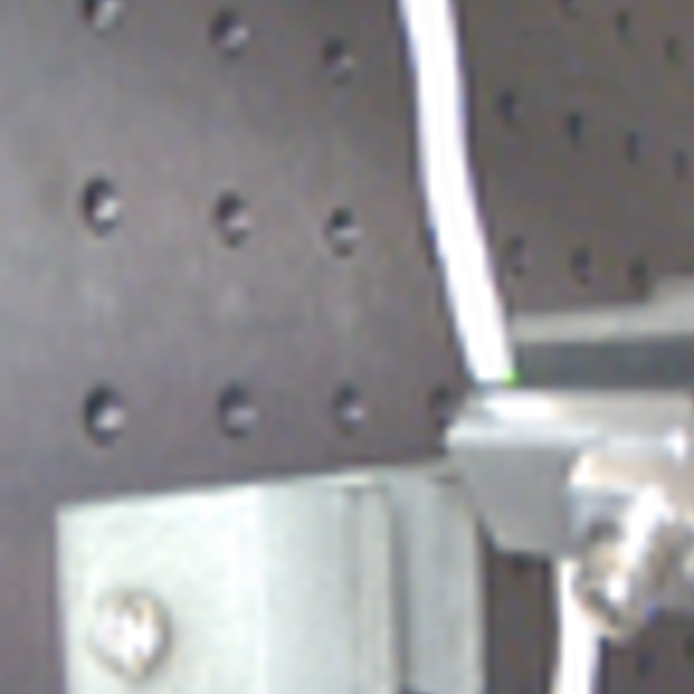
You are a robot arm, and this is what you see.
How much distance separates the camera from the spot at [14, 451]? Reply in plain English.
The distance from the camera to the spot at [14, 451] is 14.1 cm.
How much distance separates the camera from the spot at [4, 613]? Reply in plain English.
The distance from the camera to the spot at [4, 613] is 13.9 cm.
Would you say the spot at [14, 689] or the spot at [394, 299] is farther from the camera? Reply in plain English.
Comparing how far the spot at [14, 689] and the spot at [394, 299] are from the camera, the farther is the spot at [394, 299].
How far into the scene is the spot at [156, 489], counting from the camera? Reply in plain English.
The estimated depth of the spot at [156, 489] from the camera is 15.7 cm.
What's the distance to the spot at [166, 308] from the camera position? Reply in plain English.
From the lens, the spot at [166, 308] is about 16.0 cm away.
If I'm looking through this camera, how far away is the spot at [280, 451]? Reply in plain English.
The depth of the spot at [280, 451] is 17.3 cm.
